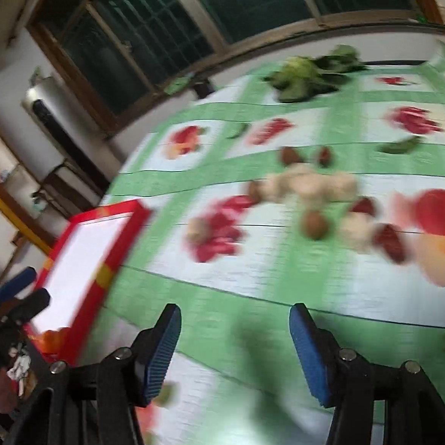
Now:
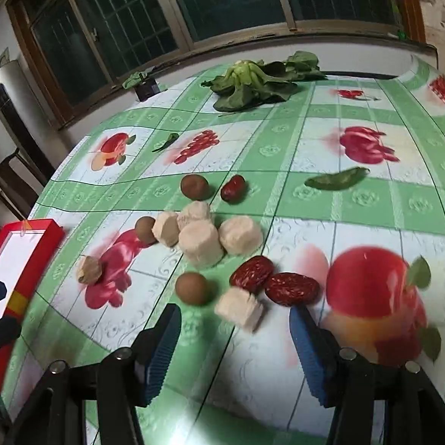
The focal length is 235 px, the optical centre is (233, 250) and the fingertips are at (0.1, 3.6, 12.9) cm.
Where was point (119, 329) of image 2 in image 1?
[241, 273]
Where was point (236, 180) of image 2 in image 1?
[323, 149]
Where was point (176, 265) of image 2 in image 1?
[289, 215]
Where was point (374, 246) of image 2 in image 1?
[440, 189]
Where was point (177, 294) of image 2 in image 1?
[300, 231]
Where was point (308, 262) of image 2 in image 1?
[396, 201]
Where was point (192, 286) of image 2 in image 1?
[316, 222]
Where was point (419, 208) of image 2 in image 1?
out of view
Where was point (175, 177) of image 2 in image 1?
[262, 154]
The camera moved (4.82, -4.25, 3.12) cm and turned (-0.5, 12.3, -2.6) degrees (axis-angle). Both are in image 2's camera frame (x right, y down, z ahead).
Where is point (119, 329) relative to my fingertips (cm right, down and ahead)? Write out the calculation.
Match in image 1: (241, 273)
Lens distortion: too large to triangulate
Estimated depth ≈ 15.0 cm
Right of the camera ≈ -8.3 cm
Down from the camera ≈ 5.8 cm
Offset = (right, down, depth) - fingertips = (-8.3, 5.8, 15.0) - (0.1, 3.6, 12.9) = (-8.4, 2.2, 2.1) cm
Would the fingertips close on that exact spot? no
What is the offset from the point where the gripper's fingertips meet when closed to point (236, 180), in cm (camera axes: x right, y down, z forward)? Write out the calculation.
Match in image 1: (323, 149)
Lens distortion: too large to triangulate
Estimated depth ≈ 19.3 cm
Right of the camera ≈ 0.2 cm
Down from the camera ≈ -5.9 cm
Offset = (right, down, depth) - fingertips = (0.2, -5.9, 19.3) - (0.1, 3.6, 12.9) = (0.1, -9.5, 6.4) cm
Would the fingertips close on that exact spot? no
